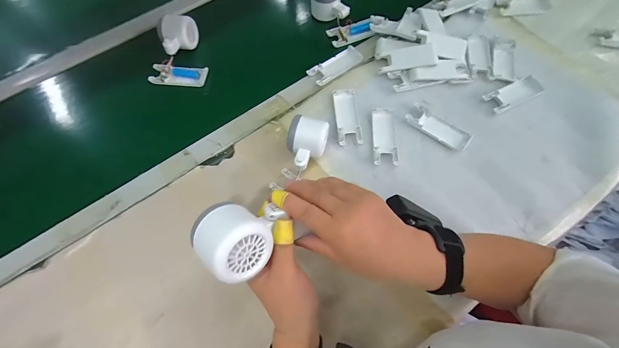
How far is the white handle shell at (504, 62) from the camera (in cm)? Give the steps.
Edges: (502, 39), (504, 81)
Real span ≈ 7.7 cm
Span in pixels = √((504 - 502)² + (81 - 39)²) = 42 px
Focal length ≈ 280 px
Depth = focal length × real span / span in pixels = 280 × 7.7 / 42 = 51.3 cm
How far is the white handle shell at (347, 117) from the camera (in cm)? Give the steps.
Edges: (338, 90), (345, 145)
Real span ≈ 9.4 cm
Span in pixels = √((345 - 338)² + (145 - 90)²) = 55 px
Depth = focal length × real span / span in pixels = 280 × 9.4 / 55 = 47.9 cm
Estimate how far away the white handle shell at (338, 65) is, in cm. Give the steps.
Edges: (316, 83), (362, 55)
Real span ≈ 10.1 cm
Span in pixels = √((362 - 316)² + (83 - 55)²) = 54 px
Depth = focal length × real span / span in pixels = 280 × 10.1 / 54 = 52.4 cm
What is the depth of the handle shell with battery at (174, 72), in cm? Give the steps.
Edges: (152, 67), (208, 71)
Real span ≈ 10.7 cm
Span in pixels = √((208 - 152)² + (71 - 67)²) = 56 px
Depth = focal length × real span / span in pixels = 280 × 10.7 / 56 = 53.5 cm
